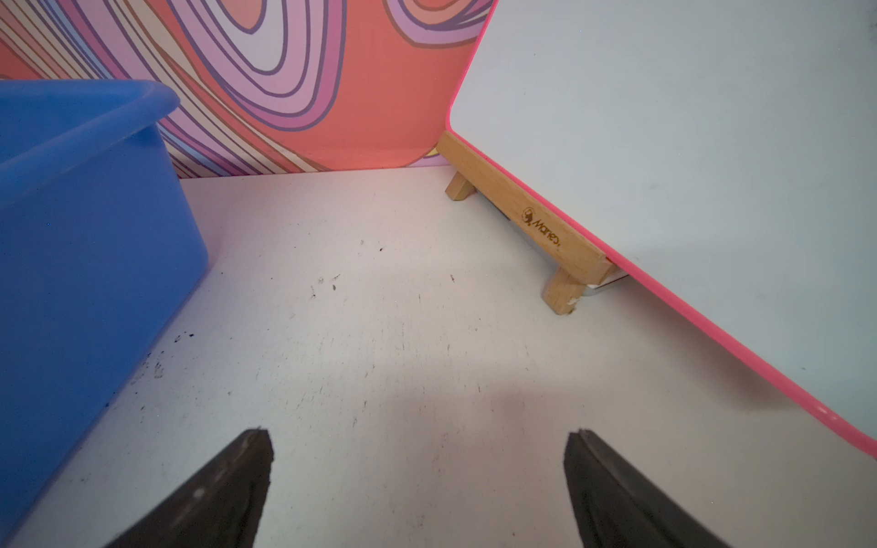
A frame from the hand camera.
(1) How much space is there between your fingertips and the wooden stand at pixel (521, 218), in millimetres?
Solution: My estimate: 168 mm.
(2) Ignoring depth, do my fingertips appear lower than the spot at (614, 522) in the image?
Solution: No.
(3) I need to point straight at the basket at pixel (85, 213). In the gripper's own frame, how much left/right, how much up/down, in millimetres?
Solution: You'd move 172 mm left and 44 mm up.
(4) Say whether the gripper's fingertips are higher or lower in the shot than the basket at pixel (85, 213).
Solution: In the shot, the gripper's fingertips appear lower than the basket at pixel (85, 213).
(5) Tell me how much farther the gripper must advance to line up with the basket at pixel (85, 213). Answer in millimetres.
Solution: It's 86 mm.
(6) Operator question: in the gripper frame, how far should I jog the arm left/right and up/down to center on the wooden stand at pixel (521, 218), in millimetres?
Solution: You'd move 68 mm right and 23 mm up.
